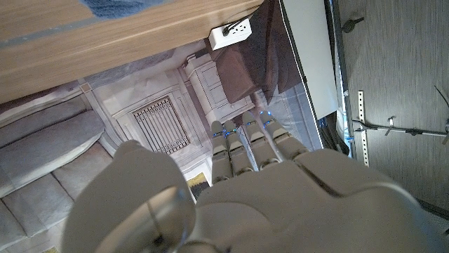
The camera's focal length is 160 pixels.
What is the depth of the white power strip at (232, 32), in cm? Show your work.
Physical size ~ 15.1 cm
Edges: (210, 40), (251, 27)
Size in pixels = sqrt((251 - 210)**2 + (40 - 27)**2) = 43 px
Distance from the camera = focal length * physical size / size in pixels = 160 * 15.1 / 43 = 56.2 cm
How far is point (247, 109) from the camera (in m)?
0.66
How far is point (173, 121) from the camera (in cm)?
59.9
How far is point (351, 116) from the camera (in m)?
1.65
